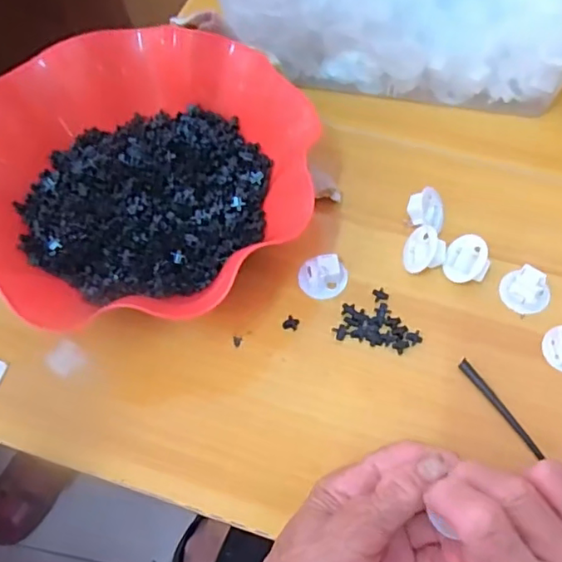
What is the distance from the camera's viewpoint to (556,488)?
23.0 cm

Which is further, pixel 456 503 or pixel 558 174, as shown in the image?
pixel 558 174

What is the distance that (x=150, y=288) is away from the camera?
0.365 metres

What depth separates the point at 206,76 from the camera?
1.356ft

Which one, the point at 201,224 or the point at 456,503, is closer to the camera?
the point at 456,503

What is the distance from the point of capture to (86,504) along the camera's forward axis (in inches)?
29.72

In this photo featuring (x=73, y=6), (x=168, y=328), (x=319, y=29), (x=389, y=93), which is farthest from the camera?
(x=73, y=6)

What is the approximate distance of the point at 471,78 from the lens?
41.9 centimetres

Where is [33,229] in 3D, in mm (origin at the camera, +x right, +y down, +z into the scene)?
(-152, -31, 377)

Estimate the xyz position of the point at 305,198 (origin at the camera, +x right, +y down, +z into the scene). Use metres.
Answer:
(0.015, -0.048, 0.342)

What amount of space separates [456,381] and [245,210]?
0.174 metres

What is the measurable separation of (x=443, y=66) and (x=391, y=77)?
40 millimetres

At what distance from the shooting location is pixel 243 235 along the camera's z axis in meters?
0.375

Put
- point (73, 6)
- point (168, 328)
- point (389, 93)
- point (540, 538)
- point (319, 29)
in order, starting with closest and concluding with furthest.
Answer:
point (540, 538) → point (168, 328) → point (319, 29) → point (389, 93) → point (73, 6)

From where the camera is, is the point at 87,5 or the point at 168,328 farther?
the point at 87,5

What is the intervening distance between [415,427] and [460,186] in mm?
182

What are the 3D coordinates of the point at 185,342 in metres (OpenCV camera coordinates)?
(-0.059, 0.040, 0.367)

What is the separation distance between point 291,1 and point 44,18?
0.480 metres

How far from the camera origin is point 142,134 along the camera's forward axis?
0.408m

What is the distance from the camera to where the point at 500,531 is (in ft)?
0.698

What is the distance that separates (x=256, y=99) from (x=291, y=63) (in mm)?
66

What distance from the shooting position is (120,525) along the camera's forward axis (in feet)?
2.449

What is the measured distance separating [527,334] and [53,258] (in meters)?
0.301
